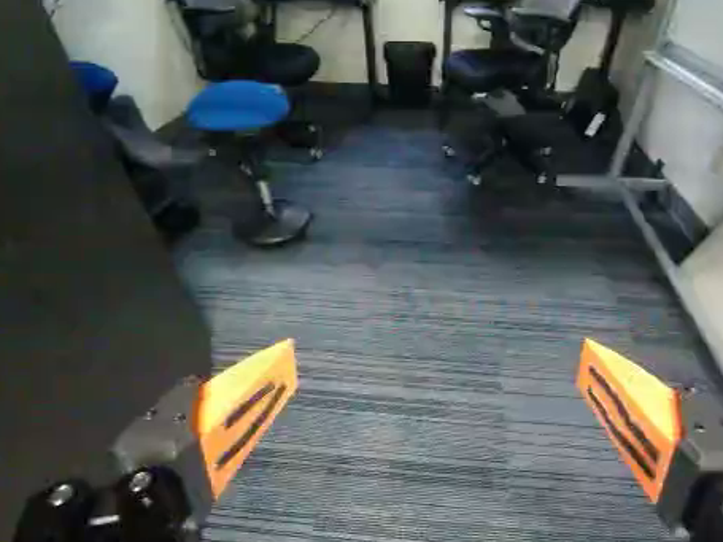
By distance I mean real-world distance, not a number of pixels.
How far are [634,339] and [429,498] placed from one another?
2.688ft

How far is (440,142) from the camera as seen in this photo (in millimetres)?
2283

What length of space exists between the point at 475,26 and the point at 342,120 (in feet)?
3.741

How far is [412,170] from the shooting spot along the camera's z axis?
2.040 m

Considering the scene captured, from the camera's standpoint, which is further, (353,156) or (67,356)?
(353,156)

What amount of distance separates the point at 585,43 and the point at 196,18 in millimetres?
2386

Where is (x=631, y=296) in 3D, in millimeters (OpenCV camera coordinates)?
(977, 94, 1228)

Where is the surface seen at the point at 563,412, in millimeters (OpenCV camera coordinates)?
(556, 394, 975)

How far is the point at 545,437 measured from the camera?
0.935m

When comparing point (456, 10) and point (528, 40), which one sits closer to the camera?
point (528, 40)

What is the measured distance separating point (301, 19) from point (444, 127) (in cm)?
137.5

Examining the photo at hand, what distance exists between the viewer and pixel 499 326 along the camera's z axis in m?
1.217

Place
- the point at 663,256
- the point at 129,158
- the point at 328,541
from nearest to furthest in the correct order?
the point at 328,541, the point at 663,256, the point at 129,158

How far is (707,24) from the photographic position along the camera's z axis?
99.9 cm

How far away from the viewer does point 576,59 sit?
8.034 feet

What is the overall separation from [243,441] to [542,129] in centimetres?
273.0

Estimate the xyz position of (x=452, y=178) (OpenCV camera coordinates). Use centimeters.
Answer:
(48.3, -49.2, 195.5)

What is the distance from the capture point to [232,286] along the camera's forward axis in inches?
58.87

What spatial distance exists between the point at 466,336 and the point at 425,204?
798 mm

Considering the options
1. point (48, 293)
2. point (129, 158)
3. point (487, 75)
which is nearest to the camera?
point (48, 293)

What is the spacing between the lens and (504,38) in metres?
1.836

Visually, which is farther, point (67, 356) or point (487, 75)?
point (487, 75)

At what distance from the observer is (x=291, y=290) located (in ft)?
4.765
